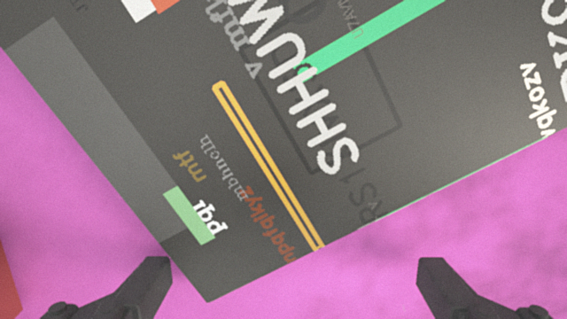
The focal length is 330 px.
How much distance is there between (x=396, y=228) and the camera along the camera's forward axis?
0.415ft

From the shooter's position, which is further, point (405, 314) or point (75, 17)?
point (405, 314)

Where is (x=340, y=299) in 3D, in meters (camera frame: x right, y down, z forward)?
(0.024, 0.059, 0.137)

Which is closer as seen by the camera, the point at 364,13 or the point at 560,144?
the point at 364,13

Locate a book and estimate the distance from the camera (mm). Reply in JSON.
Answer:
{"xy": [288, 110], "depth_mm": 99}

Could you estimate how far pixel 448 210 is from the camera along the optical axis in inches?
4.90

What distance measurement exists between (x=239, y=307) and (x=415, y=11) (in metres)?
0.126

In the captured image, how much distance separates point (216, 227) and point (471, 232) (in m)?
0.098

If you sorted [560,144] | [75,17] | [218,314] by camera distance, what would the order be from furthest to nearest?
[218,314] → [560,144] → [75,17]

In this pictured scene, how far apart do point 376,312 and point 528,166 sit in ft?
0.271

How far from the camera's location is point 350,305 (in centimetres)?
13.8

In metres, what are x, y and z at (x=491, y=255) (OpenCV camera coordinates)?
(0.084, 0.039, 0.132)

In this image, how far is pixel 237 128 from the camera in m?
0.100

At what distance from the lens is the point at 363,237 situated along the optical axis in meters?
0.127

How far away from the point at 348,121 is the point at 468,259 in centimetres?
8.2

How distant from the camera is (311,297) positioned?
13.6cm

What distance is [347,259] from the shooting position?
0.130m

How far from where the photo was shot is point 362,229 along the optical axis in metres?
0.126
